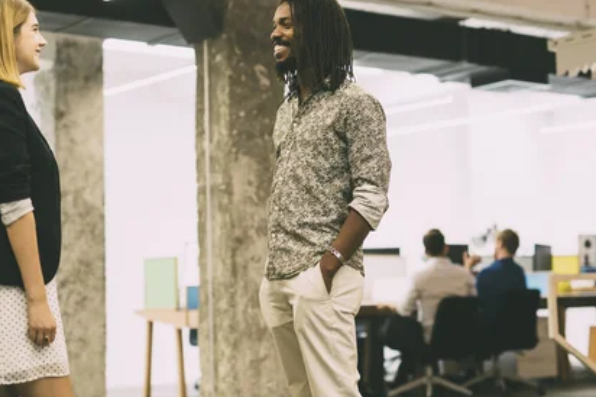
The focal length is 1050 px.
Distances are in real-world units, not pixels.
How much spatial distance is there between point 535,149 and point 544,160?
169 millimetres

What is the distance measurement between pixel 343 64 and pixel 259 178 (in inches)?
128

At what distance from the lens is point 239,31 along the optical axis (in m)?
5.79

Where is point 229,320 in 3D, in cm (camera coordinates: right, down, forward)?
(-37, 66, 568)

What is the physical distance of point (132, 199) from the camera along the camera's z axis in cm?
1092

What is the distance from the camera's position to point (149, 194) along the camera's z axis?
36.2ft

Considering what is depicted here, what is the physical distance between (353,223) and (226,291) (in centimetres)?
339

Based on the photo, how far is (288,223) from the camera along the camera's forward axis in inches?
96.8

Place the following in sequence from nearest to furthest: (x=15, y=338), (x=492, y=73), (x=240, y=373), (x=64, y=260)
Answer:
(x=15, y=338) < (x=240, y=373) < (x=64, y=260) < (x=492, y=73)

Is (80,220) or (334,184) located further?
(80,220)

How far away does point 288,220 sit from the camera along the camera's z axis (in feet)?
8.07

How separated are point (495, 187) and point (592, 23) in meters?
4.64

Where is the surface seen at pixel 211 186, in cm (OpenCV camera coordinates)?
(-47, -7, 580)

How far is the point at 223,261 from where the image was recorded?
5699 millimetres

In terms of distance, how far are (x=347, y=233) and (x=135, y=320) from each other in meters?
8.64

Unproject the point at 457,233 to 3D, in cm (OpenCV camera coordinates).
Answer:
(194, 43, 1278)

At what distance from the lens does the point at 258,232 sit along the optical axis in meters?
5.78

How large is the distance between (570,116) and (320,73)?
11.2m

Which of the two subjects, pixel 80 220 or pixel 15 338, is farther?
pixel 80 220

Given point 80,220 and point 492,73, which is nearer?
point 80,220

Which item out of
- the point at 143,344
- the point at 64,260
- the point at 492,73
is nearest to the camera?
the point at 64,260

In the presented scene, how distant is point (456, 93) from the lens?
12.5 metres

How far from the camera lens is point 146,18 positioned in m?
6.45
